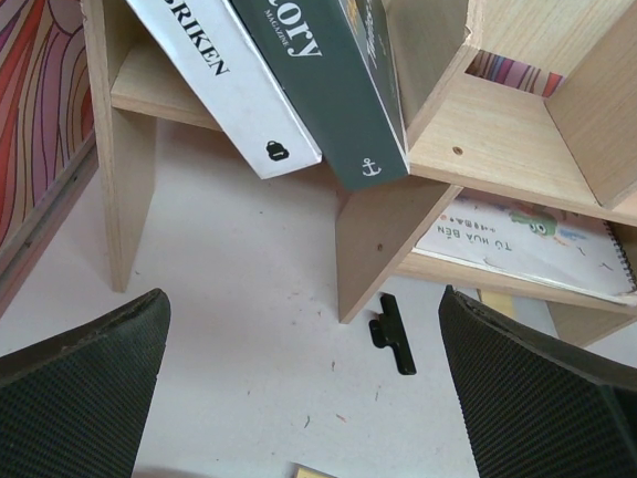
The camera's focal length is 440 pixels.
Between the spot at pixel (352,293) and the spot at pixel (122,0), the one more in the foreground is the spot at pixel (122,0).
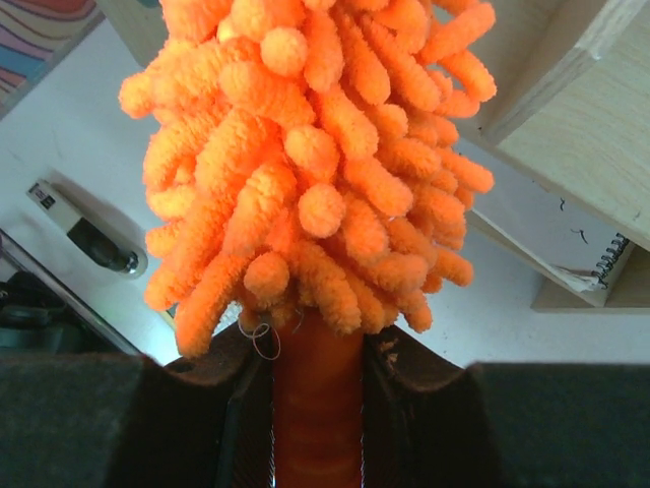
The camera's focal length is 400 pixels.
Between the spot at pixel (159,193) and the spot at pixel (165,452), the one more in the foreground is the spot at pixel (165,452).
